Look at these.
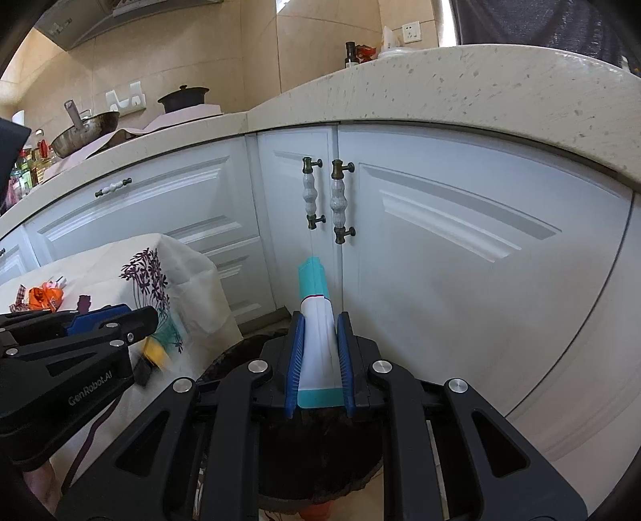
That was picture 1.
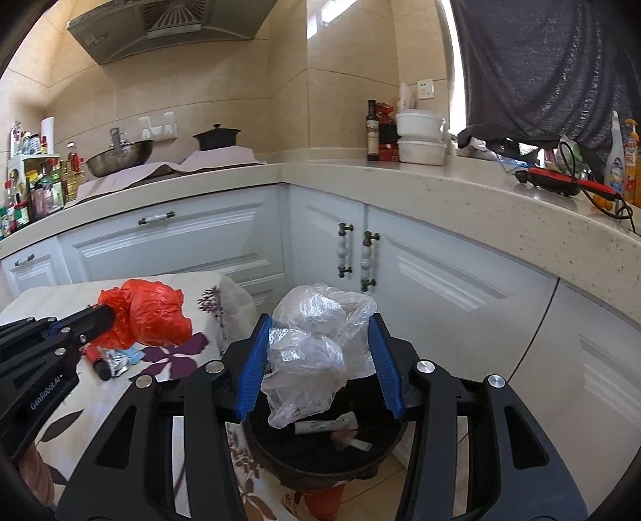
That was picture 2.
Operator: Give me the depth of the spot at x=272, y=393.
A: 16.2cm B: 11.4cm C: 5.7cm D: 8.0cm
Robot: B
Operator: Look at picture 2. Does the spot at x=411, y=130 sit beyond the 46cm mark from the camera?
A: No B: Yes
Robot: B
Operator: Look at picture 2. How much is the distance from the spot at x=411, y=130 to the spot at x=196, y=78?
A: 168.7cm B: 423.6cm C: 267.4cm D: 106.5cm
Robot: D
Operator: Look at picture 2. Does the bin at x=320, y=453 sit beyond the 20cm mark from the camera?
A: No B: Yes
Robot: B
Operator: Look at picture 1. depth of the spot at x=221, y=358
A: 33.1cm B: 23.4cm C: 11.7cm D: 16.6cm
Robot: A
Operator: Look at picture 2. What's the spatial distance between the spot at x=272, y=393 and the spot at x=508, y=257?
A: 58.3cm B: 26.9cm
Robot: B
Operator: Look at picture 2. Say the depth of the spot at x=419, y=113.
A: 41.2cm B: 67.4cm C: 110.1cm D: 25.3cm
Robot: B
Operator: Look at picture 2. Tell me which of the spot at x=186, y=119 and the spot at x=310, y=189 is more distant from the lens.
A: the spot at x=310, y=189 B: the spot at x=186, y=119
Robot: B
